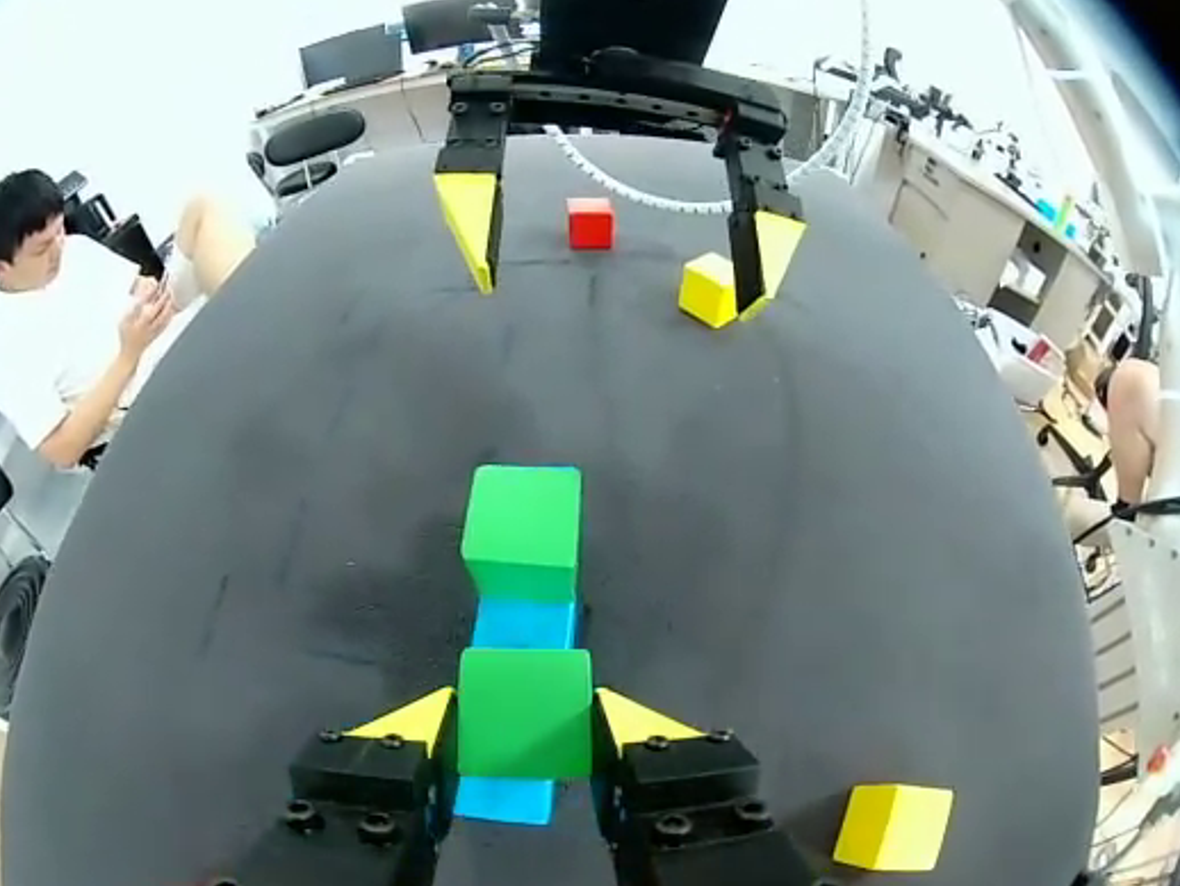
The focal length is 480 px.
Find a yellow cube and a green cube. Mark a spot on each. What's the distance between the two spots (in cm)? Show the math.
Yellow cube: at (707, 292), depth ≈ 23.6 cm
Green cube: at (525, 515), depth ≈ 13.2 cm
Difference in the image plane ≈ 16.2 cm
Depth difference = 23.6 − 13.2 = 10.4 cm
Total distance = √(difference in the image plane² + depth difference²) = √(16.2² + 10.4²) = 19.3 cm
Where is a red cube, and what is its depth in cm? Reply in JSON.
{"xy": [588, 217], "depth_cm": 28.3}
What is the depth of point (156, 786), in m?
0.144
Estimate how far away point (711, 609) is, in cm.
17.2
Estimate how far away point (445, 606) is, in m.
0.183
